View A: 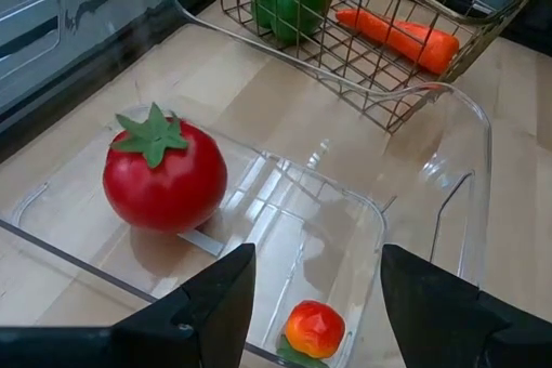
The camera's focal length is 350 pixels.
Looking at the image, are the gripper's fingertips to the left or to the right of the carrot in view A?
left
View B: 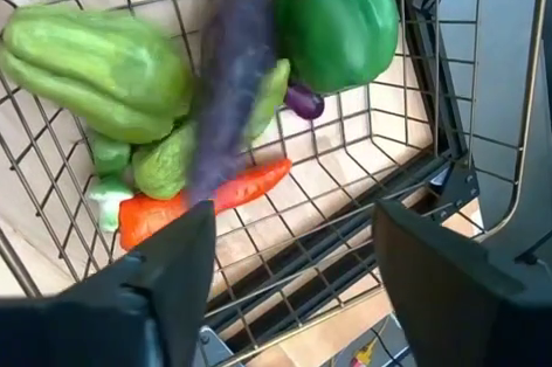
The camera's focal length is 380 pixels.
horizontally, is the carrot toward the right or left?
left
